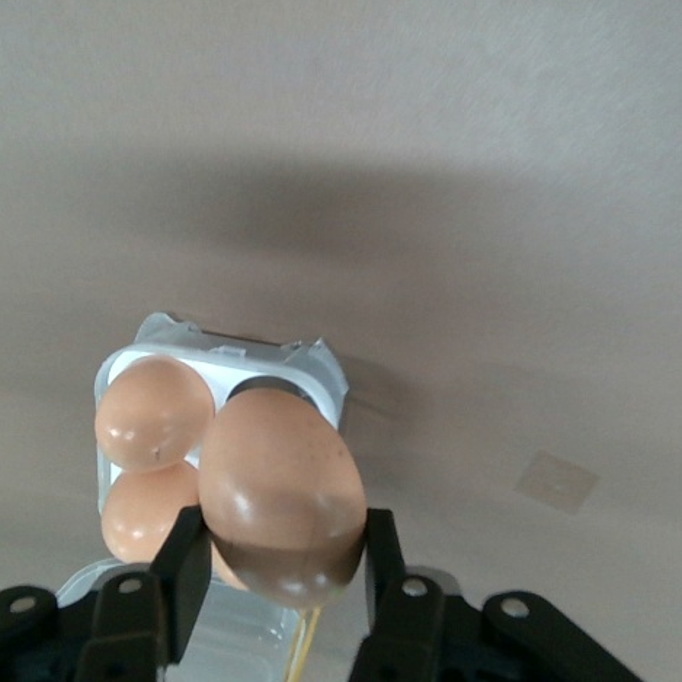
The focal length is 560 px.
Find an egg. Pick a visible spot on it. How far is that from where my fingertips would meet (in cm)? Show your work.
Where the fingertips would meet: pixel (290, 540), depth ≈ 16.4 cm
Egg: pixel (154, 413), depth ≈ 20.9 cm
Forward = object depth − fingertip depth = 20.9 − 16.4 = 4.5 cm
Right of the fingertips ≈ -5.3 cm
Down from the fingertips ≈ -3.1 cm
Total distance = √(forward² + right² + down²) = √(4.5² + (-5.3)² + (-3.1)²) = 7.6 cm
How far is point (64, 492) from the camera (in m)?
0.299
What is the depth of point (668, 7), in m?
0.187
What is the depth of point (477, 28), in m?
0.198
